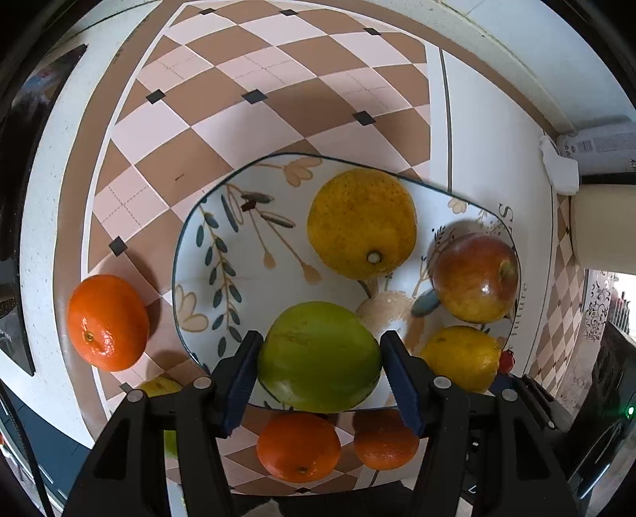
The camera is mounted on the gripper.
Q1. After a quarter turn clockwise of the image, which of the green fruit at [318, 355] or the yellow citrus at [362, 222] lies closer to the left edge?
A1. the green fruit

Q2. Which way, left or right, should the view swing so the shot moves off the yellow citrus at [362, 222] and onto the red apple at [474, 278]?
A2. right

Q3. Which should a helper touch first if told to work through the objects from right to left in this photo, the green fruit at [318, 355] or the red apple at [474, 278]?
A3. the red apple

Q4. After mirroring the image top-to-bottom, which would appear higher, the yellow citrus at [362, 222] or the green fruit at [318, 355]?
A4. the green fruit

